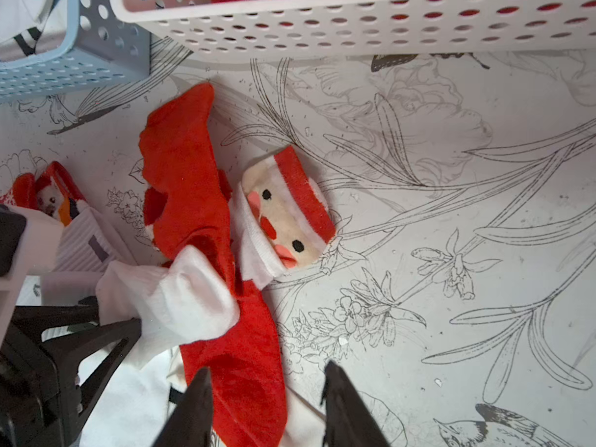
If this photo were rotated 180 degrees, which side of the white sock at x=182, y=299 would the Santa-face sock at x=289, y=216 be on: right or left?
left
With a barrier placed midway between the white sock at x=182, y=299 and the Santa-face sock at x=289, y=216, which side of it in the image, left or right, would the arm reach to grab the white sock at x=182, y=299?
left
Moving your eyes upward from the bottom of the picture, which do you hit first: the long red sock at x=187, y=175 or the white sock at x=182, y=299?
the white sock
If the robot collected items in top-down order as shown in the photo, which of the Santa-face sock at x=289, y=216 or the white sock at x=182, y=299 would be collected later?
the white sock
